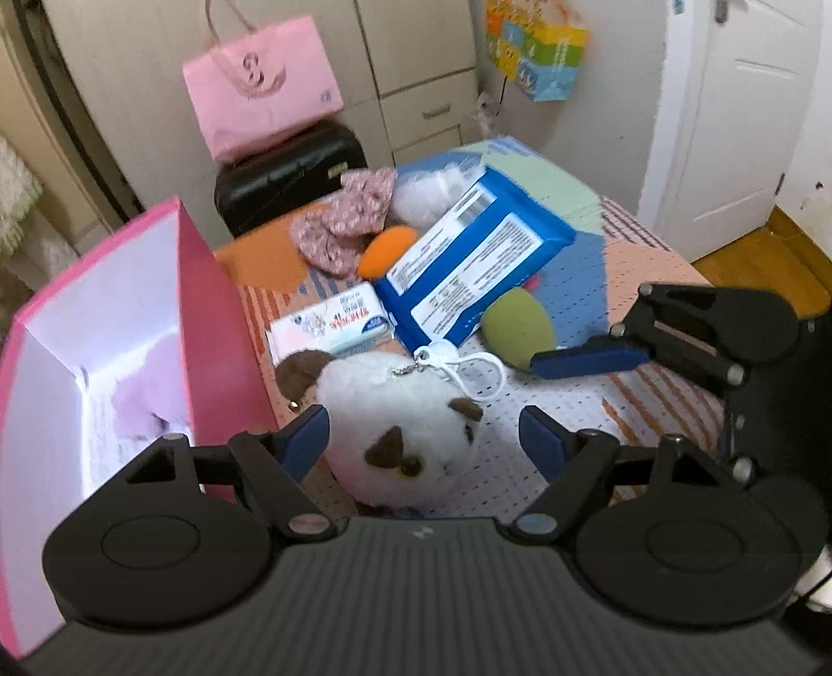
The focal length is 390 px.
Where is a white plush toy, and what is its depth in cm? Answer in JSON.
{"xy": [403, 428], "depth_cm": 16.0}
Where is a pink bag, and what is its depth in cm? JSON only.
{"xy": [255, 90], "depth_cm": 67.0}
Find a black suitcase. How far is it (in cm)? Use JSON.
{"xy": [301, 170], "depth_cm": 75.7}
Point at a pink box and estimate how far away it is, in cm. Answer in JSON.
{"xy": [151, 282], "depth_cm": 26.0}
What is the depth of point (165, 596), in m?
0.036
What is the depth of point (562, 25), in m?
0.582
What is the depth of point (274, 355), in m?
0.249
